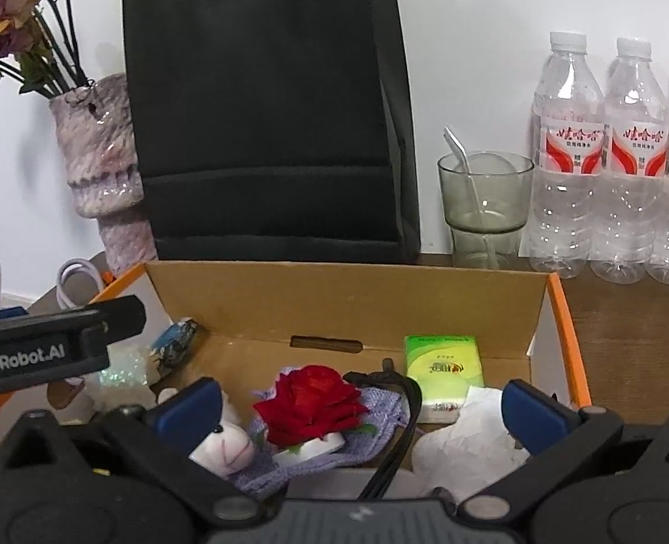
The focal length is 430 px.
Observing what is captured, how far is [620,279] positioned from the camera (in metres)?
0.355

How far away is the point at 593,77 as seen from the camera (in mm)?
291

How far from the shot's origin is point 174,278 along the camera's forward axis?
0.358m

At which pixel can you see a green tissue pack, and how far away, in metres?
(441, 354), 0.273 metres

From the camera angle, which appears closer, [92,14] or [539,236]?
[539,236]

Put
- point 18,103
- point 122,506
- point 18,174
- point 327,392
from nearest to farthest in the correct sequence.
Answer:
point 122,506 → point 327,392 → point 18,103 → point 18,174

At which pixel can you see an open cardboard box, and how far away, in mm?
[351, 293], 306 mm

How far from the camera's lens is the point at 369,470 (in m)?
0.183

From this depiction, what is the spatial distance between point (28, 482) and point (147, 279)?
0.330m

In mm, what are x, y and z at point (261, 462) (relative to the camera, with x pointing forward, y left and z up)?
(213, 40, -102)

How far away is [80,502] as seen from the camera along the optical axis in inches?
1.97

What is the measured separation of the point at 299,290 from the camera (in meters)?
0.321

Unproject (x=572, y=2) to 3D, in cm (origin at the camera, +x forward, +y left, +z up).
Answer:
(28.9, -21.1, 24.9)

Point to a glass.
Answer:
(484, 206)

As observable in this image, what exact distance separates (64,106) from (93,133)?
49mm

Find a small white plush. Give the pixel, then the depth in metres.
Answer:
(223, 447), 0.208 metres

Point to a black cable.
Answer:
(412,409)

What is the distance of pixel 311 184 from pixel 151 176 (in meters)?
0.173

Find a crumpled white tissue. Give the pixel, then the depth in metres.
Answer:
(469,435), 0.200 metres

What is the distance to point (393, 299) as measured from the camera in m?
0.297

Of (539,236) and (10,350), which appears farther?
(539,236)

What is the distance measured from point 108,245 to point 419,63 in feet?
1.340

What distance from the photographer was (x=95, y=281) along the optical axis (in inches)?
19.36
